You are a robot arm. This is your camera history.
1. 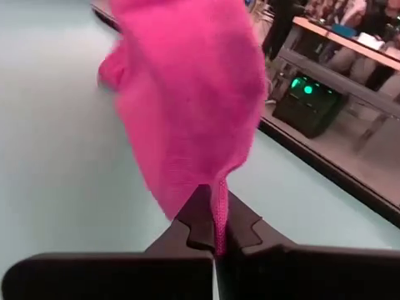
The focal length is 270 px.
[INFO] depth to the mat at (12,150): 246 mm
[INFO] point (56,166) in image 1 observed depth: 247 mm
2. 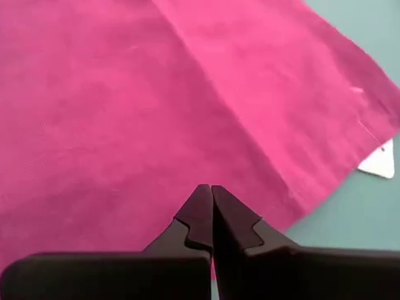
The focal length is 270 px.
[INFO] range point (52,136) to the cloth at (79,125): 15 mm
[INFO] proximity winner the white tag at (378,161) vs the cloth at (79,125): The cloth
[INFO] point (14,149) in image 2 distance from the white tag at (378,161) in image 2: 215 mm
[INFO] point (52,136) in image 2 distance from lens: 137 mm
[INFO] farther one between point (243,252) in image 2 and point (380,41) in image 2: Point (380,41) in image 2
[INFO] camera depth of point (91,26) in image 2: 169 mm
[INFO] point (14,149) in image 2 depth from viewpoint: 129 mm
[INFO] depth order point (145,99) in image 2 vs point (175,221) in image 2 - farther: Point (145,99) in image 2
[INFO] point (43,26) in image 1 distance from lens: 497 mm
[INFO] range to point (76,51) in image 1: 457 mm
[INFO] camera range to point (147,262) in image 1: 34 mm
